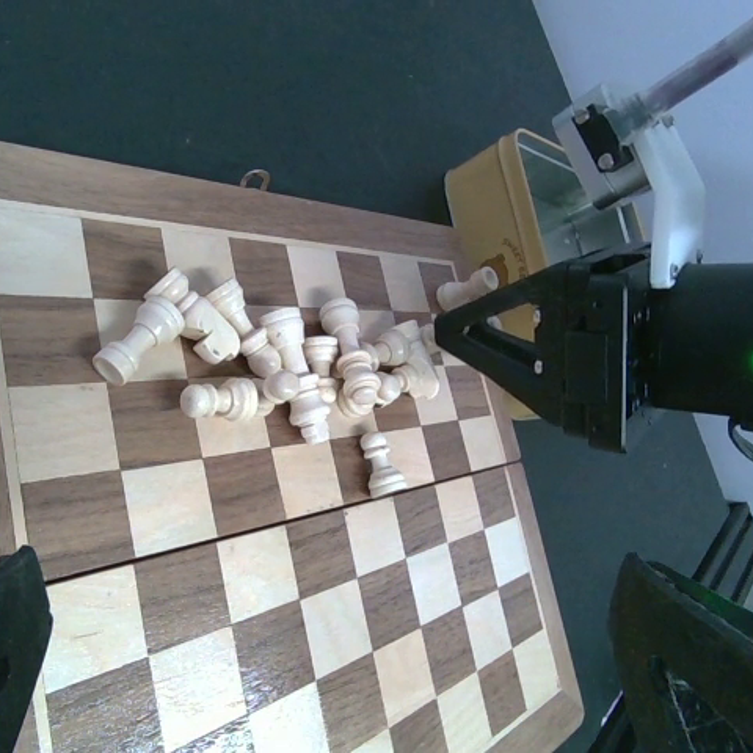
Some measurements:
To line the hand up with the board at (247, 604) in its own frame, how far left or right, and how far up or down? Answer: Go 30 millimeters to the left and 93 millimeters down.
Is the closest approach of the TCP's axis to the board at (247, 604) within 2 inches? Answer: No
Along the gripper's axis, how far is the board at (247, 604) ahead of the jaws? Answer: Something like 89 millimeters.
